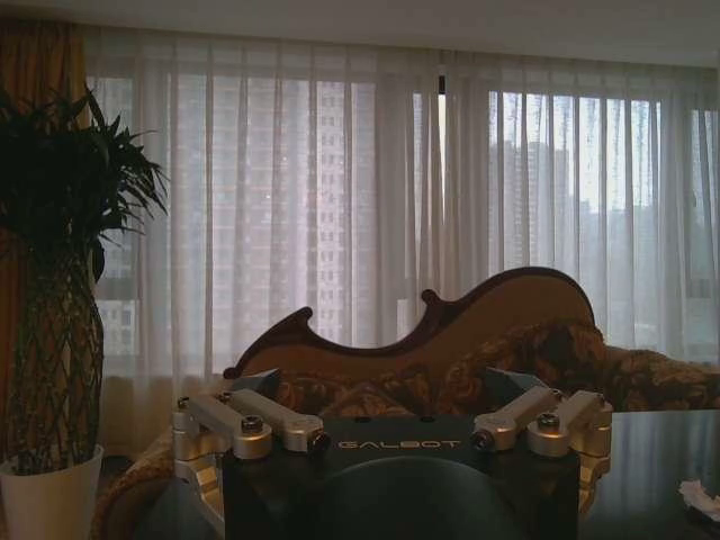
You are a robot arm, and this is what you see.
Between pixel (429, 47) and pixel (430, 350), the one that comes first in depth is pixel (430, 350).
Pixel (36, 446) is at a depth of 160 cm.
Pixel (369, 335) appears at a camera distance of 260 cm.
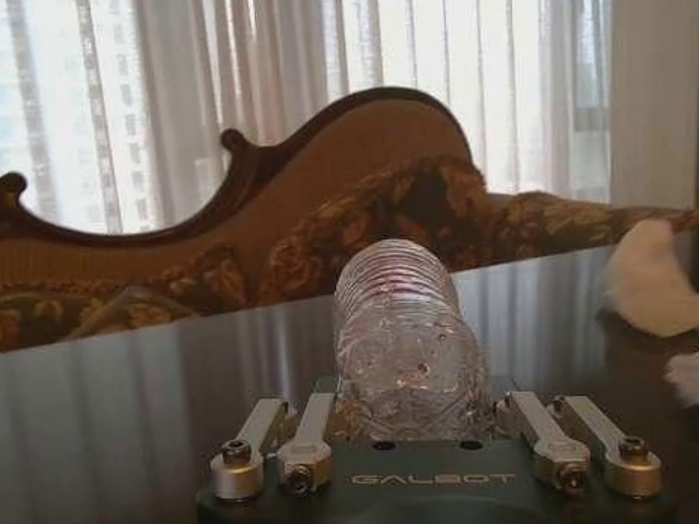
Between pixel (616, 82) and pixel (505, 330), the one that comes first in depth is pixel (505, 330).
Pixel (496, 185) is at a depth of 278 cm.
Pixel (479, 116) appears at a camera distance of 275 cm.
